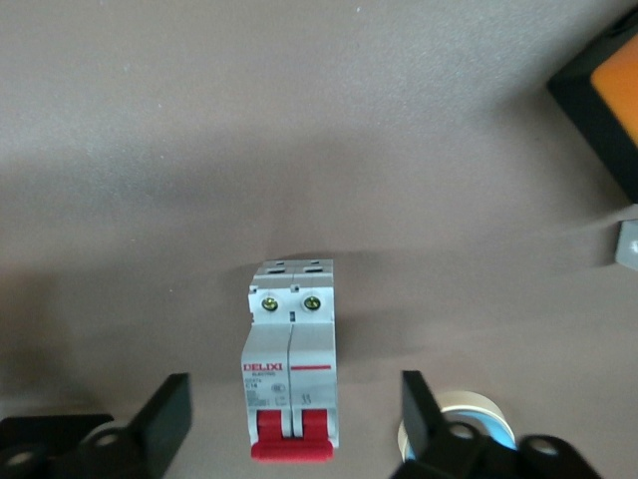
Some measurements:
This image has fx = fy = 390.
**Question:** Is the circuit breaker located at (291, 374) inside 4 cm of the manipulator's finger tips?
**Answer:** Yep.

